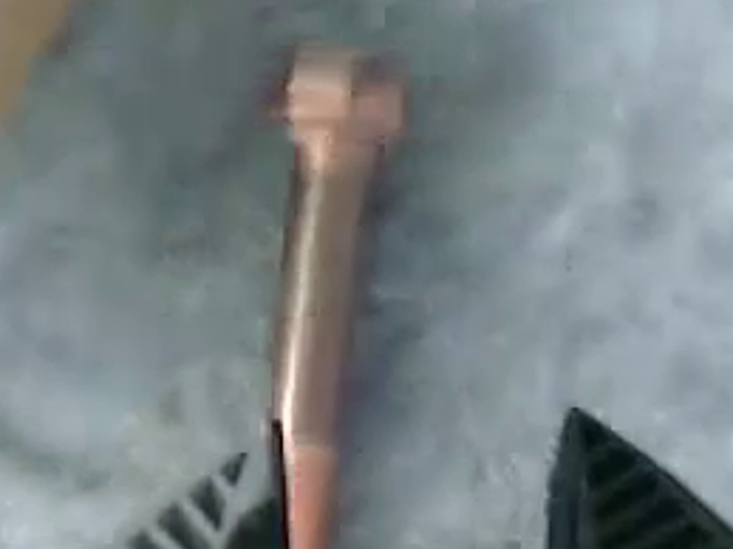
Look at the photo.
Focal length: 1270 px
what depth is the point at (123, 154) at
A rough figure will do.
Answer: 6 inches
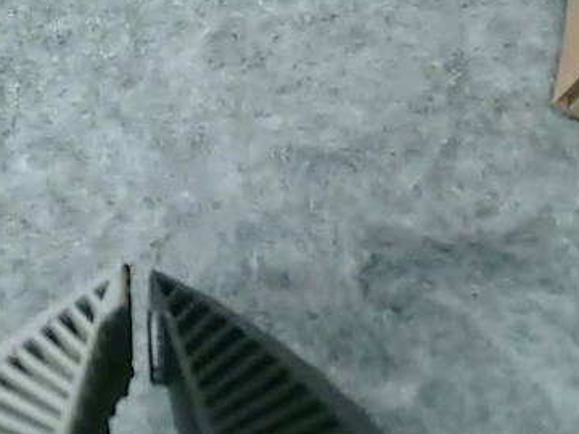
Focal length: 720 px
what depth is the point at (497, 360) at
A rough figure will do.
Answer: 7 inches
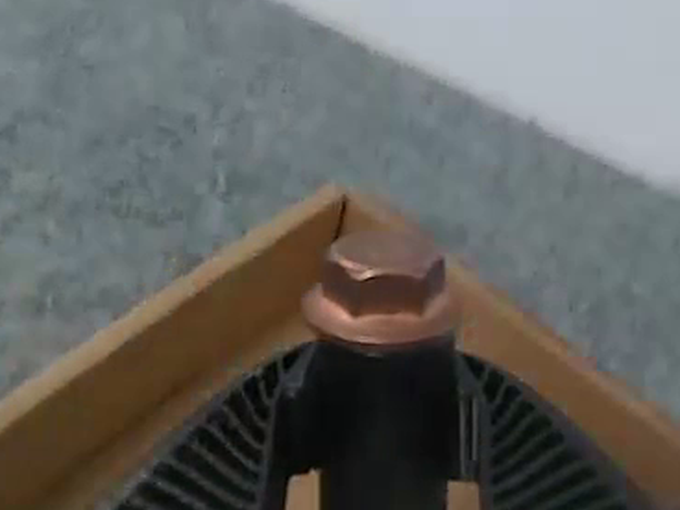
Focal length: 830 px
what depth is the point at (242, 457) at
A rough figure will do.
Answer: 4 inches
